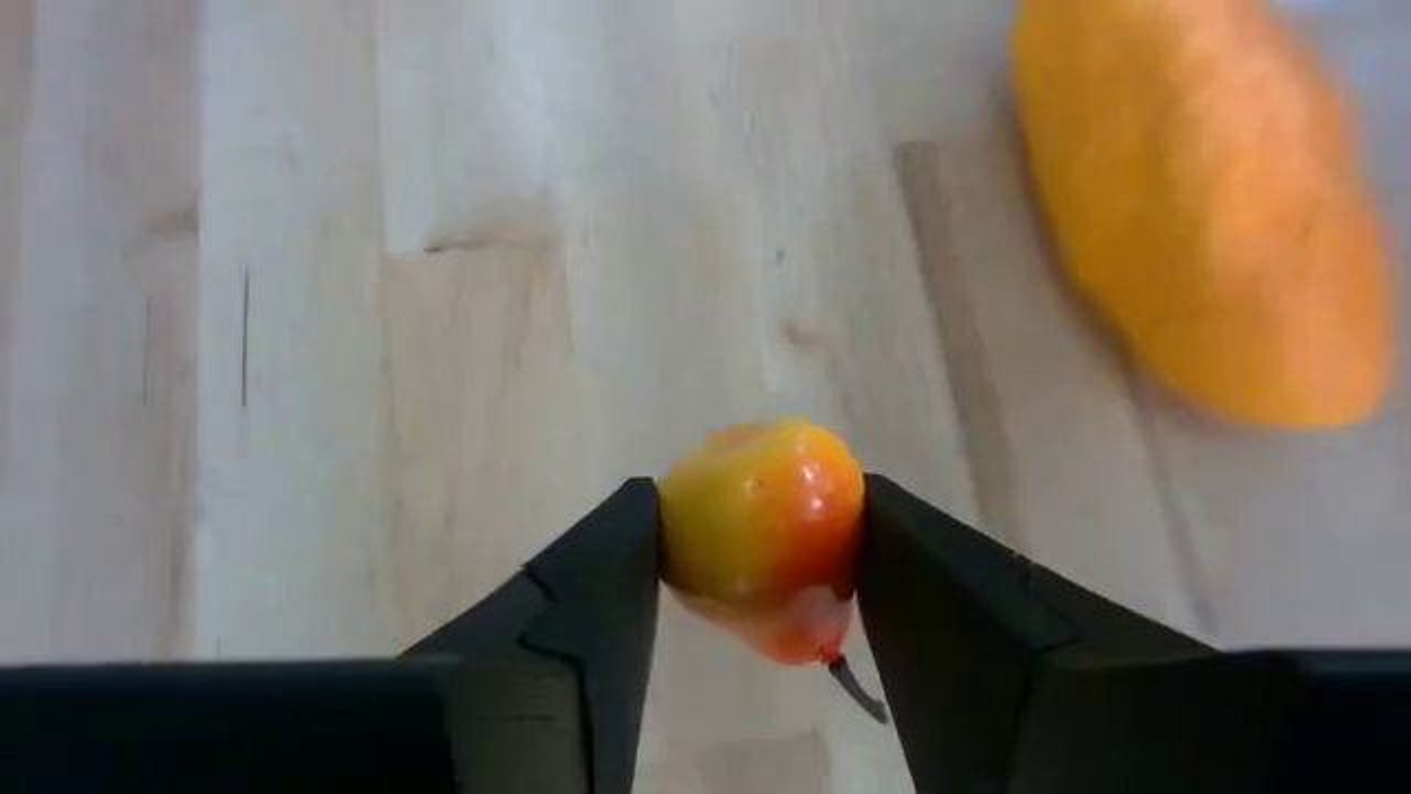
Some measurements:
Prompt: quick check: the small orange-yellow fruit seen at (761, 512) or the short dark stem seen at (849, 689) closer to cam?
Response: small orange-yellow fruit

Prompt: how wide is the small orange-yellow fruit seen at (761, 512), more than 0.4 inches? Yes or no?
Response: yes

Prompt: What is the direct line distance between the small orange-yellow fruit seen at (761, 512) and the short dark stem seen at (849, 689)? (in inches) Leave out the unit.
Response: 3.4

